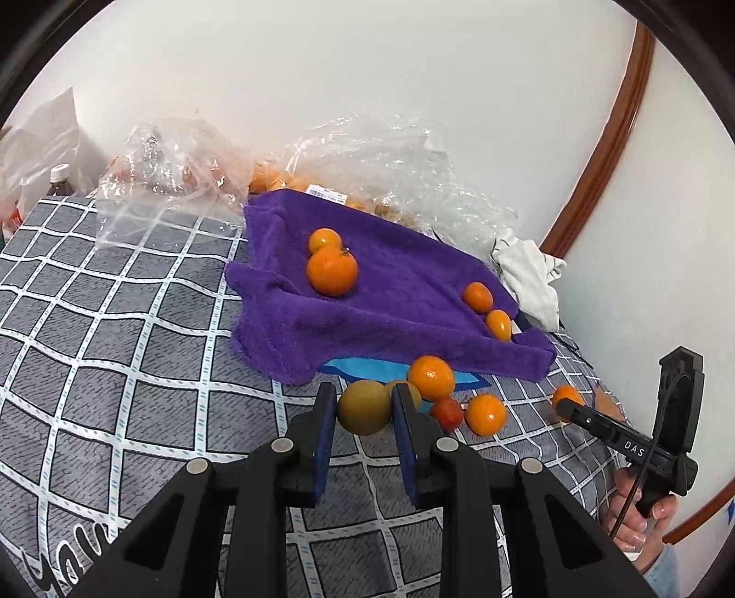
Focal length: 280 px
Next: depth of point x=350, y=264 minus depth of point x=328, y=391.
11.6 cm
Based on this photo, what's the distance between point x=350, y=264 and point x=486, y=114?
47.6 cm
From this vantage point, how far off is point x=156, y=292?
15.4 cm
From where the camera is, is point x=532, y=294 the more distant one compared to point x=153, y=393?
Yes
What is the depth value of point x=451, y=517?
5.1 cm
How far does point x=486, y=114 lie from the point of view of this shot?
40.7 cm
How far apart, point to point, are point x=328, y=391 and point x=451, y=517?
6.9 cm
